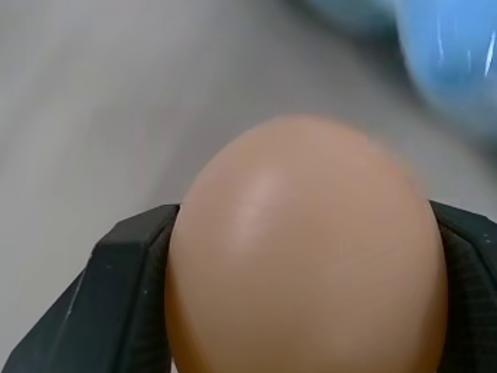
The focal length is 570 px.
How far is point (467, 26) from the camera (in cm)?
14.2
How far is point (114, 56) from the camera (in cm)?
16.7
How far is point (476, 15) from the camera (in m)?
0.14
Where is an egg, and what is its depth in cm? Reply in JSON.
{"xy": [309, 287], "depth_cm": 7.2}
